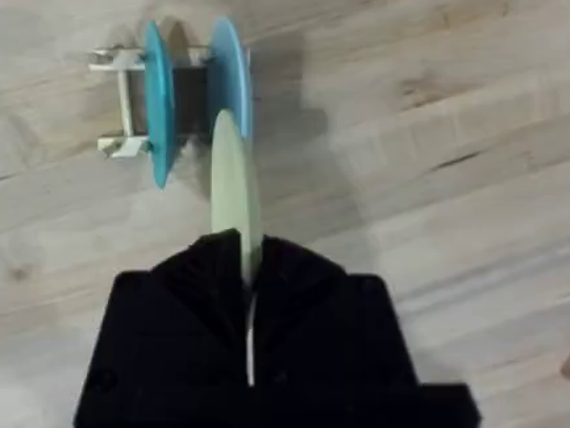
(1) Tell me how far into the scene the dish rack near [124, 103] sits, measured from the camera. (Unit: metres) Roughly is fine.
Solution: 0.38 metres, roughly.
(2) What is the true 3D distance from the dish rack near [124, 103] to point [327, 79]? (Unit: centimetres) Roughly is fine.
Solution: About 17 centimetres.
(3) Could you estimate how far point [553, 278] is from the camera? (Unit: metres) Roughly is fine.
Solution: About 0.51 metres.
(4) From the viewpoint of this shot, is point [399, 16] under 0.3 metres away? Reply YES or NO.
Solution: NO.
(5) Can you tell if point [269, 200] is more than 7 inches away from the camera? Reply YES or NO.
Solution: YES.
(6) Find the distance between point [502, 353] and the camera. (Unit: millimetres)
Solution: I'd say 521 millimetres.
